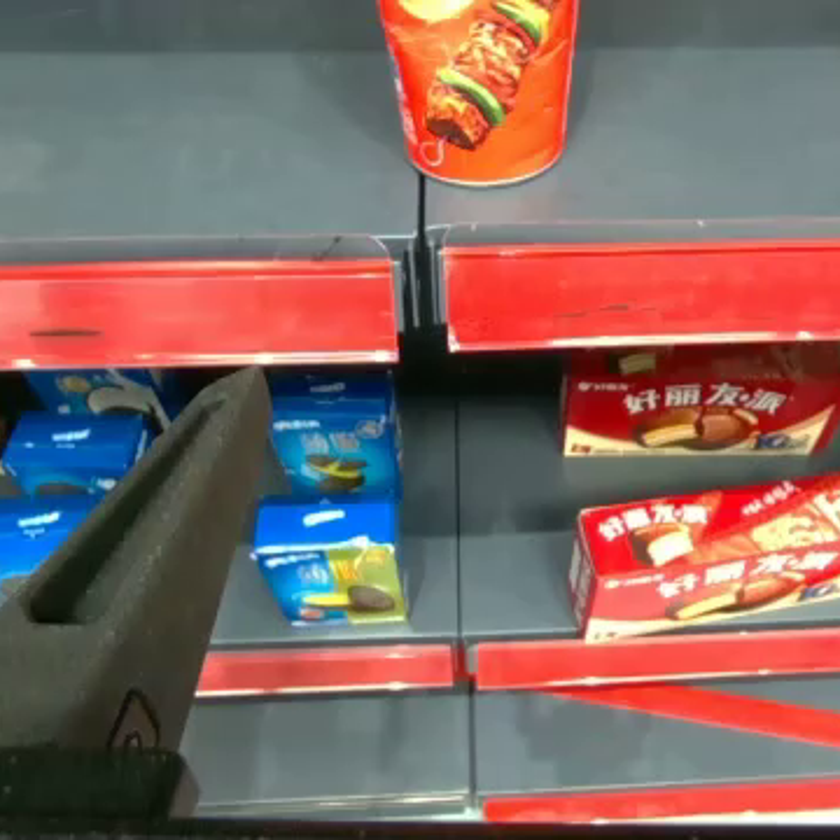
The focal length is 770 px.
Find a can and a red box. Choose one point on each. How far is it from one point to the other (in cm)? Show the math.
Can: at (481, 50), depth: about 27.3 cm
Red box: at (715, 556), depth: about 52.5 cm
Offset across the image: about 27.2 cm
Depth offset = 52.5 - 27.3 = 25.2 cm
Distance = sqrt(offset across the image^2 + depth offset^2) = sqrt(27.2^2 + 25.2^2) = 37.1 cm
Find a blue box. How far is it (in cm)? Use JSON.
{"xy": [73, 453], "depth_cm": 52.6}
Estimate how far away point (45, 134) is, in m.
0.330
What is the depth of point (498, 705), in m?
0.747
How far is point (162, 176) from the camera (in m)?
0.316
